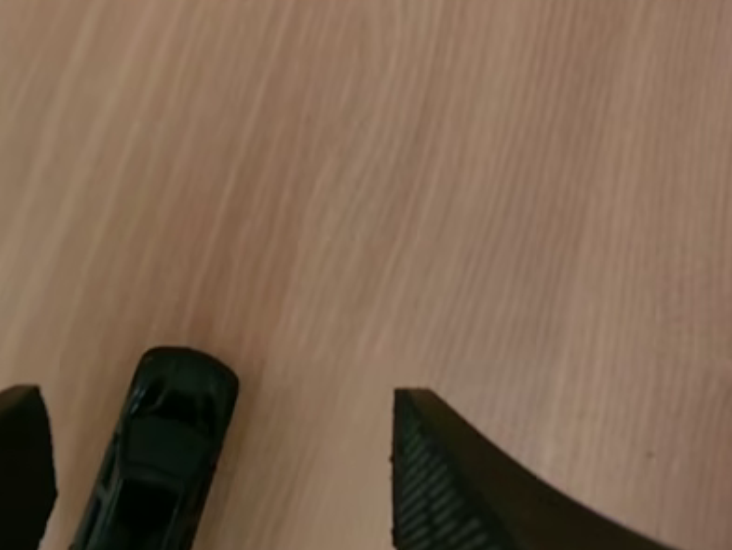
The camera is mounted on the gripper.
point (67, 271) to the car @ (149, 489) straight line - 63 millimetres.
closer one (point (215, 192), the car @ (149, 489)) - The car @ (149, 489).
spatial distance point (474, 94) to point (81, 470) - 158 millimetres.
